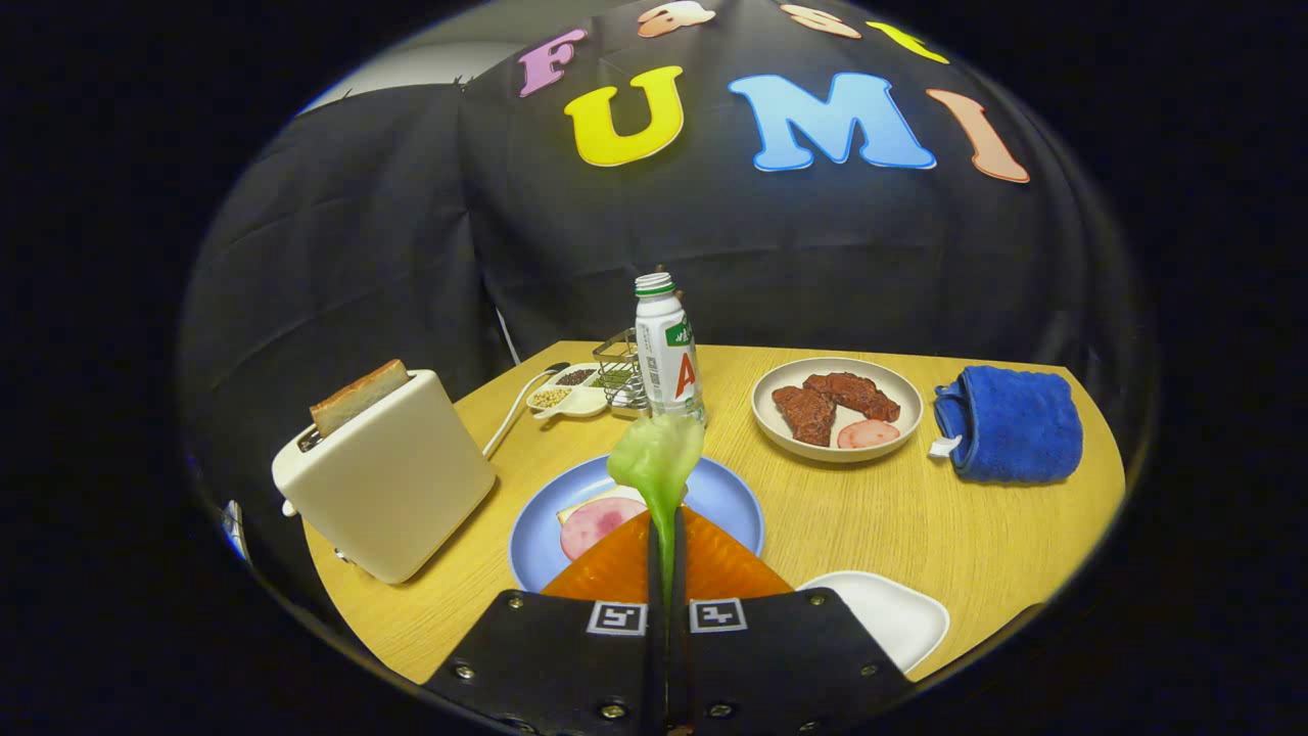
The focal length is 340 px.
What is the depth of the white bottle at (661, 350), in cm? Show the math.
Actual size ≈ 6.0 cm
Endpoints: (638, 354), (695, 345)
Size in the image = √((695 - 638)² + (354 - 345)²) = 58 px
Depth = focal length × actual size / size in the image = 340 × 6.0 / 58 = 35.2 cm
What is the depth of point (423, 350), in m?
0.80
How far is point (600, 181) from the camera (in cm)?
62.4
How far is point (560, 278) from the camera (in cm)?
80.3
